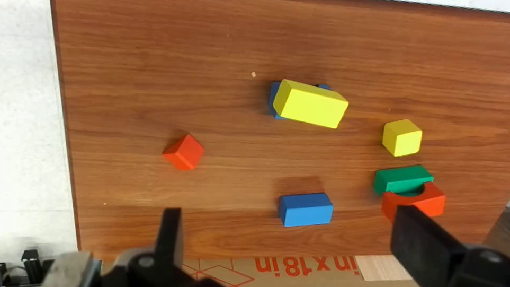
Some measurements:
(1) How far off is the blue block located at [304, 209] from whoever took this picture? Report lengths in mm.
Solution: 494 mm
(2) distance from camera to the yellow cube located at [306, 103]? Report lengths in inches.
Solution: 14.4 in
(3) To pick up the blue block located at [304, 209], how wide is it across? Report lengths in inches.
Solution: 1.5 in
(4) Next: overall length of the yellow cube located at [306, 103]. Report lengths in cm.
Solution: 6.7 cm
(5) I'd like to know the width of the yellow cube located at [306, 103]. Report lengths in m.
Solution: 0.035 m
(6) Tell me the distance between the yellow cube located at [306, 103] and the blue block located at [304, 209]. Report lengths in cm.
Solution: 17.0 cm
